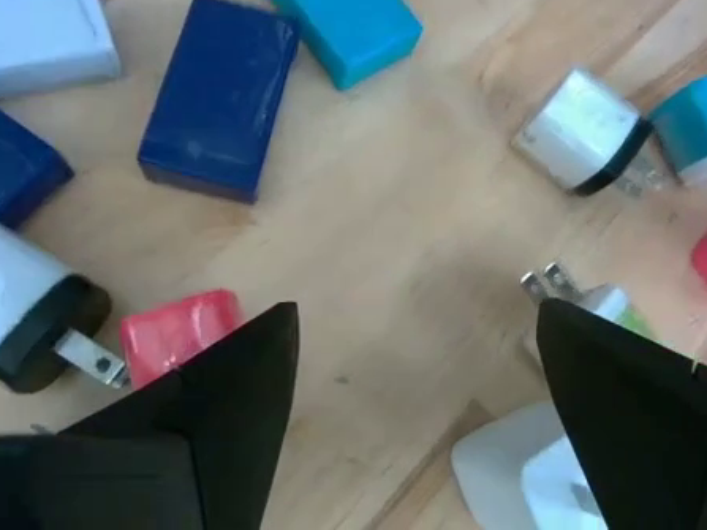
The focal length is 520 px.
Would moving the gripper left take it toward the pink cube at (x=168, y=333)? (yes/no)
Yes.

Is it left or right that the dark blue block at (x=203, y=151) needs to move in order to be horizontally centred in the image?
Right.

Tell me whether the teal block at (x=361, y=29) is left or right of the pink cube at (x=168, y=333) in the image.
Right.

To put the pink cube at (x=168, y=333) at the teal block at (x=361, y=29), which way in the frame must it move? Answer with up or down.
Up.

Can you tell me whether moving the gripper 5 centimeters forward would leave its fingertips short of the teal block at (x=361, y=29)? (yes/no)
Yes.

